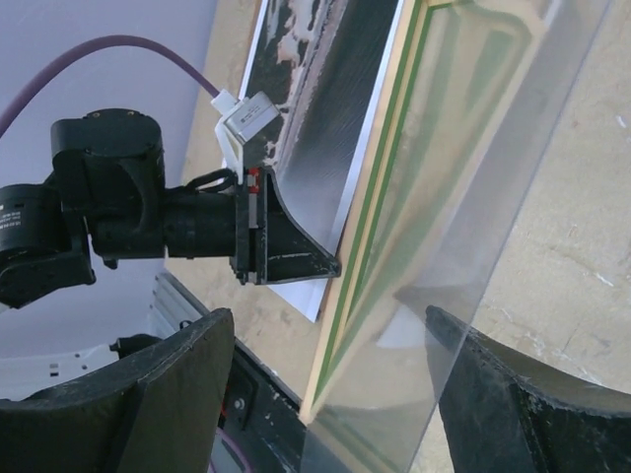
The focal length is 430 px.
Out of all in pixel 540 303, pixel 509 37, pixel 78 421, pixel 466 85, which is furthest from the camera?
pixel 466 85

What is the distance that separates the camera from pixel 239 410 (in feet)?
1.826

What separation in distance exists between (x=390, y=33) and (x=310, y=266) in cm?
23.8

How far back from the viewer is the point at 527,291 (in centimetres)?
29.1

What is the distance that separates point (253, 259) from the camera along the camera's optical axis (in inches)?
14.42

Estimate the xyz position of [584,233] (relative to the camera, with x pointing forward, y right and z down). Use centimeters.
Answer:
(26.7, 17.3, -0.2)

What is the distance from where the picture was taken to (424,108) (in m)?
0.377

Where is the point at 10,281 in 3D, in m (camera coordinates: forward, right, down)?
(0.309, -0.216, 0.032)

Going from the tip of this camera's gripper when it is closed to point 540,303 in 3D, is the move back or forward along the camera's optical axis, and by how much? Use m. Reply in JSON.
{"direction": "forward", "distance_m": 0.136}

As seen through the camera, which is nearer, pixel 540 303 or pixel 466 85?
pixel 540 303

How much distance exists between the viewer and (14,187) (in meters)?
0.330

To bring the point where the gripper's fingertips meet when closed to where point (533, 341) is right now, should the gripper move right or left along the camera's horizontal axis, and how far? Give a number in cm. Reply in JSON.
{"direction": "right", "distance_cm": 14.5}

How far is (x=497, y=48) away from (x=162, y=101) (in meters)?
0.600

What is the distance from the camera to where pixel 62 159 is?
27.8 centimetres

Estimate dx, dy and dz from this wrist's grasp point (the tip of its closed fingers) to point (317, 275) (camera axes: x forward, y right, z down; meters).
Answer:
(0.256, -0.002, 0.009)

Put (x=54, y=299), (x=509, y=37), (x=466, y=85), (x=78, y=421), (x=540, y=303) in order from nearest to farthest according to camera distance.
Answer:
(x=78, y=421)
(x=540, y=303)
(x=509, y=37)
(x=466, y=85)
(x=54, y=299)

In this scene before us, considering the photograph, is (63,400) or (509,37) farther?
(509,37)

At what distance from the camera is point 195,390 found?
105mm

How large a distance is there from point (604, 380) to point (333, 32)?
0.422 metres

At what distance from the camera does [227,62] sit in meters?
0.694

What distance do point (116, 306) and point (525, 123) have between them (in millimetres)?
757

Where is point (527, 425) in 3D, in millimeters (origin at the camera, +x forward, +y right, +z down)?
(67, 35, 31)

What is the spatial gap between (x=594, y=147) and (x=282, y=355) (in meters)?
0.376

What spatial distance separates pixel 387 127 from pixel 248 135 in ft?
0.438

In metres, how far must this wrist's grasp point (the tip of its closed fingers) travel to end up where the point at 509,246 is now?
0.210

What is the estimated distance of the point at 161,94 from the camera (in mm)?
753
